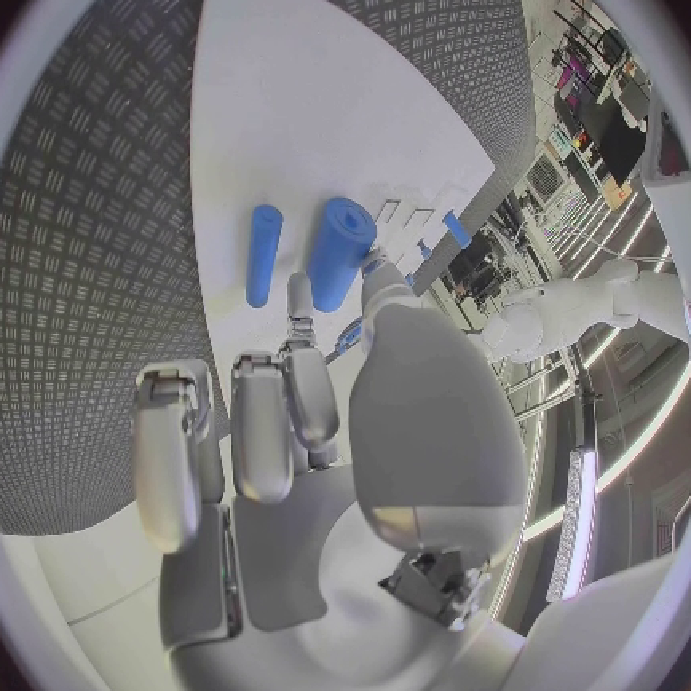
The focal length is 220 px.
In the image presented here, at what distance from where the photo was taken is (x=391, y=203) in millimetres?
135

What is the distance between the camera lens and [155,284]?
0.078 meters

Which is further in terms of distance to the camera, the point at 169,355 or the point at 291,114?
the point at 169,355

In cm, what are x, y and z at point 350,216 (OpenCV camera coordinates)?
(0.3, -5.9, 11.3)

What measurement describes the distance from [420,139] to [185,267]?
0.518 feet

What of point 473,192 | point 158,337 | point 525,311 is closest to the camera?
point 158,337

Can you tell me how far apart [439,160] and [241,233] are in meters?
0.168

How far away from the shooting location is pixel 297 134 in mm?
72

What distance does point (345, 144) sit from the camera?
0.297ft

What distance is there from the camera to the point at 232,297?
12.1 centimetres

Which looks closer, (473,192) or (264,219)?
(264,219)

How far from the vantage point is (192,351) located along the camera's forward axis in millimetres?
135

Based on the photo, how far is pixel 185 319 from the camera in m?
0.109

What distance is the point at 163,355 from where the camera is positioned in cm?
11.3

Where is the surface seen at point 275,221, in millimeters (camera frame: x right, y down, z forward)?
(-31, -44, 86)

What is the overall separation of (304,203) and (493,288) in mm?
2204

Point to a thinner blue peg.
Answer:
[265, 251]

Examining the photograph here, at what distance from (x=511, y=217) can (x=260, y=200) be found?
892 mm
